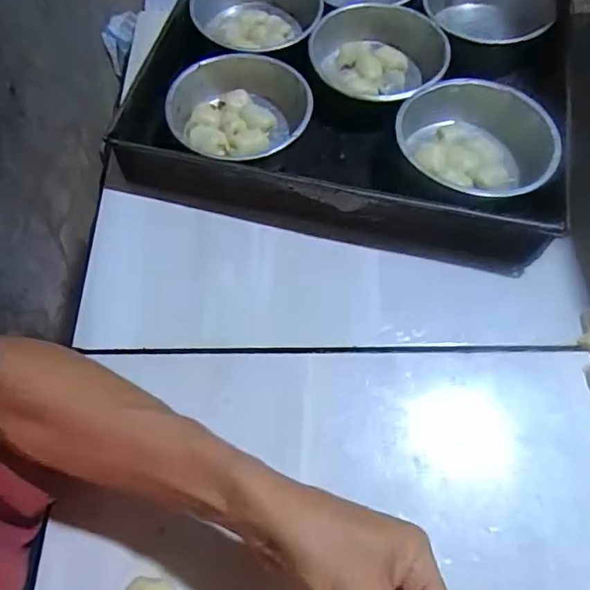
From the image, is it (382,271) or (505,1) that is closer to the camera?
(382,271)

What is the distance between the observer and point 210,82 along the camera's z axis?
0.596 m

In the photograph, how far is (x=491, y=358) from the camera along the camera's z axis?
46.1 cm

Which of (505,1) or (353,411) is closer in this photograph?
(353,411)

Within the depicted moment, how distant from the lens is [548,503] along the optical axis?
408mm

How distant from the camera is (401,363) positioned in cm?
45.9

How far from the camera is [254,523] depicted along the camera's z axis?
0.889 ft

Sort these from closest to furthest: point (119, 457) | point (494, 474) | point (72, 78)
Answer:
point (119, 457) < point (494, 474) < point (72, 78)

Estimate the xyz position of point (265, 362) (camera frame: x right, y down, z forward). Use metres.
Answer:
(-0.027, 0.062, 0.457)

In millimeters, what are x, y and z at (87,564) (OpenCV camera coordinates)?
(-159, 207, 381)

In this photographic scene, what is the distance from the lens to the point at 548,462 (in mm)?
422

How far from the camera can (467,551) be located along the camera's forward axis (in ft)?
1.297

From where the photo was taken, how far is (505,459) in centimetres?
42.3

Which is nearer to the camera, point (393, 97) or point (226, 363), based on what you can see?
point (226, 363)

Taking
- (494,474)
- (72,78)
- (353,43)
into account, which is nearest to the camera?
(494,474)

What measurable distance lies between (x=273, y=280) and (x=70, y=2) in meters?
1.112

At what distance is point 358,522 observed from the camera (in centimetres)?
27.4

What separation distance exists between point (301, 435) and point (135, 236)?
0.306 meters

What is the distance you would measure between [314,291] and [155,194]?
20.5 cm

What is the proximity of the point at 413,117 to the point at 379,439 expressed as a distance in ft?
1.166

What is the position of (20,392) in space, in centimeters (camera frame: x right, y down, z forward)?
(-17.0, 6.0, 30.5)

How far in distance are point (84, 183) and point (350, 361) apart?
95.7 centimetres

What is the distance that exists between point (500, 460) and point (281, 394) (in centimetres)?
19.1
